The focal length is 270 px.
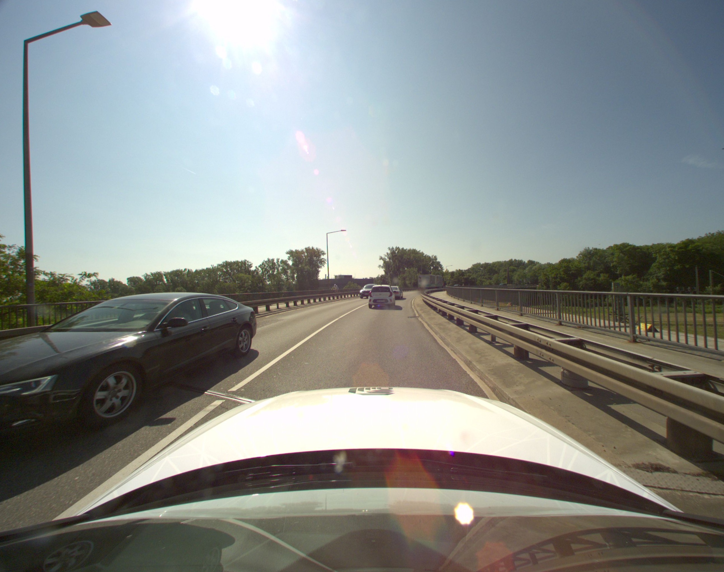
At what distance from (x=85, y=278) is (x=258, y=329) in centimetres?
832

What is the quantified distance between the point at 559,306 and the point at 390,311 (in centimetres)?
788

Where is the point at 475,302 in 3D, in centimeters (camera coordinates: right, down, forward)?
(696, 113, 1744)

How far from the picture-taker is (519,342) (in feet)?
13.8

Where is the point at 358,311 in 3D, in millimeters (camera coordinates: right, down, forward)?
(-438, 1445, 14411)

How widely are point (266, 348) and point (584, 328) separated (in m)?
8.06

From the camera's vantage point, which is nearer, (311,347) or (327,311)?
(311,347)

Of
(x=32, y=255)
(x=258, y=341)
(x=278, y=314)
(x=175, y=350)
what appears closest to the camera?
(x=175, y=350)

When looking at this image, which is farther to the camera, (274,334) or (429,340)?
(274,334)

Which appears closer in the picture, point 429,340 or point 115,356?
point 115,356

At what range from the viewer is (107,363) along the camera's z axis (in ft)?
10.4

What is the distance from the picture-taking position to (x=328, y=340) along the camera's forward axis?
23.5 feet

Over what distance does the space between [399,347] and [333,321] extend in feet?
16.4

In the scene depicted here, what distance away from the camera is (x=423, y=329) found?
8564 millimetres

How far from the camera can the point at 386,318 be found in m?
11.4

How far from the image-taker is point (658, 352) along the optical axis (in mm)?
4579

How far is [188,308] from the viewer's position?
19.1 ft

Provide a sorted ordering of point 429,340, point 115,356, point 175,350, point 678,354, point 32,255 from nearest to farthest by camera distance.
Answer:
point 115,356 → point 175,350 → point 678,354 → point 429,340 → point 32,255

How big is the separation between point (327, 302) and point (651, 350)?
2052 cm

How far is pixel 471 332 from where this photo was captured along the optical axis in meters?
7.26

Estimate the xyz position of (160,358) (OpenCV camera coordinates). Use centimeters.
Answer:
(-278, 99, 365)

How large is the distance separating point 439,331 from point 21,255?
12681 mm

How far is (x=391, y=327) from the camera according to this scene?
29.5ft
